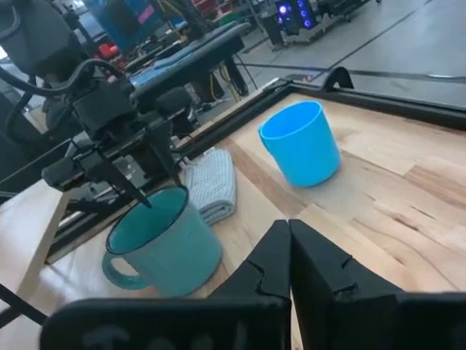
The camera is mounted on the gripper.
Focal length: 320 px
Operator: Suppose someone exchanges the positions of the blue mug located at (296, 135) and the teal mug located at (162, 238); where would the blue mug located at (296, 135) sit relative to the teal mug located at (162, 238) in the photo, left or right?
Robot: left
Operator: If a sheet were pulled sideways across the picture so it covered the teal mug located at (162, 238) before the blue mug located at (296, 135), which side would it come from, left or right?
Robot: left
